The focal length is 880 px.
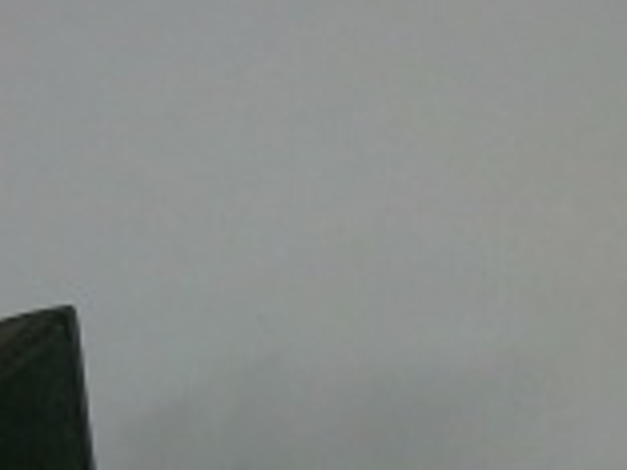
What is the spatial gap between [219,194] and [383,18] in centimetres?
8.1

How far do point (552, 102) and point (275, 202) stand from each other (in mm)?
82

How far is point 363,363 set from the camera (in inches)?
6.75

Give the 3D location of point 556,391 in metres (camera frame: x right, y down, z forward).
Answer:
(0.049, 0.031, 0.168)

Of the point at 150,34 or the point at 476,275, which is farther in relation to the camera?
the point at 150,34

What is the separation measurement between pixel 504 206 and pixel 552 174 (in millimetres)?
18

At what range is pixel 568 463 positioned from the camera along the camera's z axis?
0.517 ft

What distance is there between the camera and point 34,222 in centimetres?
19.3

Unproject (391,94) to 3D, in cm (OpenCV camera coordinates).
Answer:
(2.1, -3.6, 22.7)

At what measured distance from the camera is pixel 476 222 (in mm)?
198

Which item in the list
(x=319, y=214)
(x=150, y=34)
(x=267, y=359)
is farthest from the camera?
(x=150, y=34)

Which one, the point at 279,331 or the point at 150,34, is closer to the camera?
the point at 279,331

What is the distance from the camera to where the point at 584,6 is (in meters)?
0.259

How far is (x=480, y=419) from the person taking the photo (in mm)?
164

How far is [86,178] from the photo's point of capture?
0.202m

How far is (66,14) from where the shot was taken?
24.1 centimetres

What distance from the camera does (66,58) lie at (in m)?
0.229

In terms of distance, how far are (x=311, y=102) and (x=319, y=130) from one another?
0.40 inches

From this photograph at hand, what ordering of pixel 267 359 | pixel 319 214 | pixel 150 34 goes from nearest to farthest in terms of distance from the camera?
pixel 267 359
pixel 319 214
pixel 150 34

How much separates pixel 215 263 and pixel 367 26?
0.093 m

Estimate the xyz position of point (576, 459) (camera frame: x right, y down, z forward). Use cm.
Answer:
(5.0, 4.3, 15.8)

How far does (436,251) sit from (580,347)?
0.038 m
